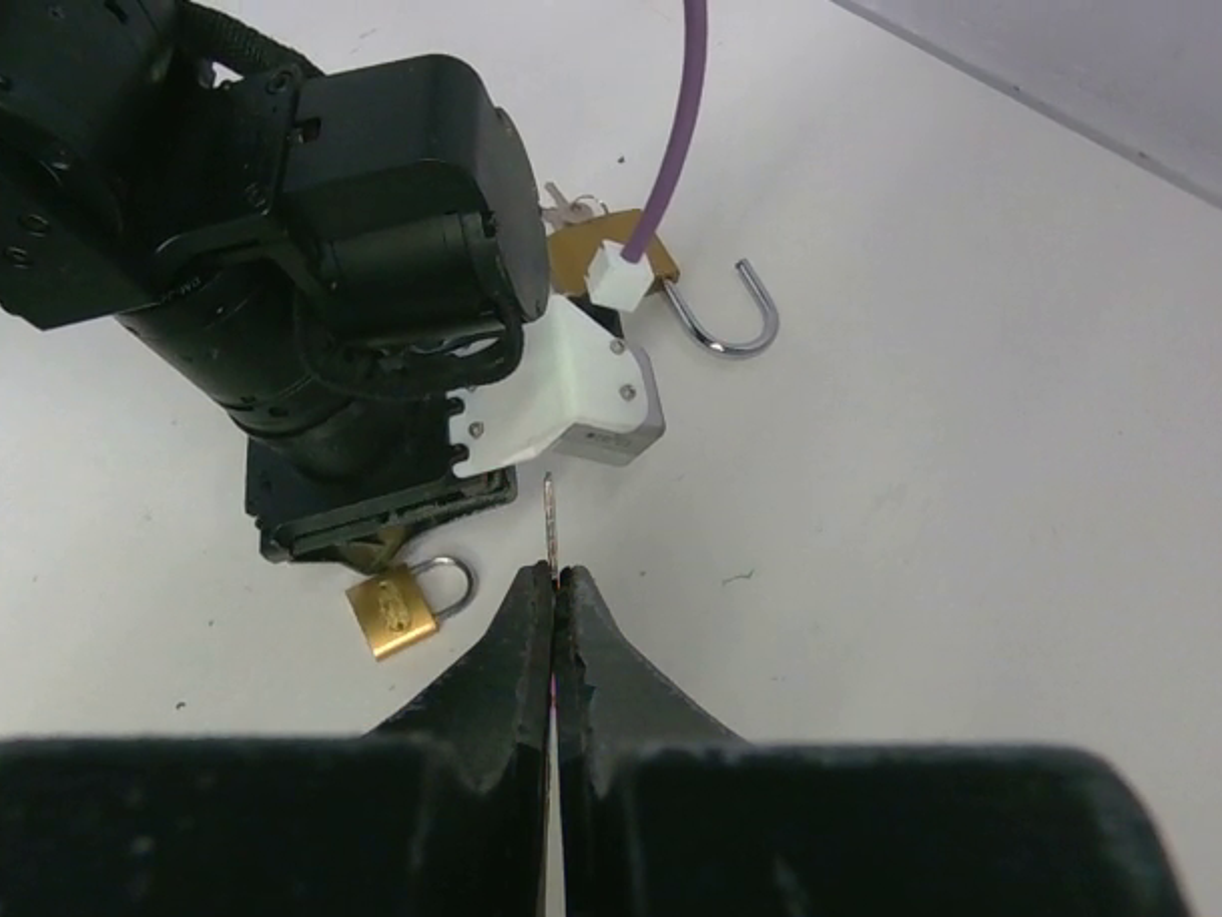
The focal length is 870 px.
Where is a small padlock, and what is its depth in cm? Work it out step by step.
Location: (400, 621)
Endpoints: (401, 566), (432, 633)
Apparent size = √((432 - 401)² + (633 - 566)²) = 74 px
Real size ≈ 3.6 cm
Distance from the camera = focal length × real size / apparent size = 870 × 3.6 / 74 = 42.3 cm
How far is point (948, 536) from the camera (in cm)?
43.3
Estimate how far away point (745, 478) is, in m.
0.443
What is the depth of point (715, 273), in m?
0.497
